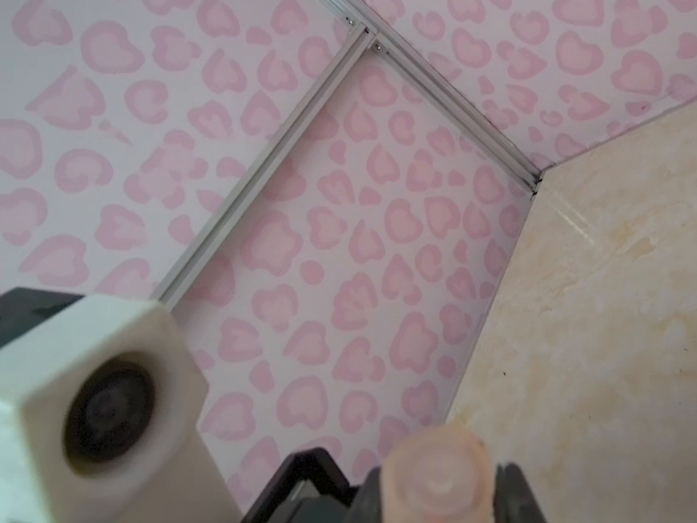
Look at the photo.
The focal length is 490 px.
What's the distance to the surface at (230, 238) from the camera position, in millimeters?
724 millimeters
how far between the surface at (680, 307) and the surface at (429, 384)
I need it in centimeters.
42.9 centimeters
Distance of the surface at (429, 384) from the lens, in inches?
31.1 inches
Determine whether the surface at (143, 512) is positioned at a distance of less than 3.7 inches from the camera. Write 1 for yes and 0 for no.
0
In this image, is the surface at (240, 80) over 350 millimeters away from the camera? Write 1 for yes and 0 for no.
1
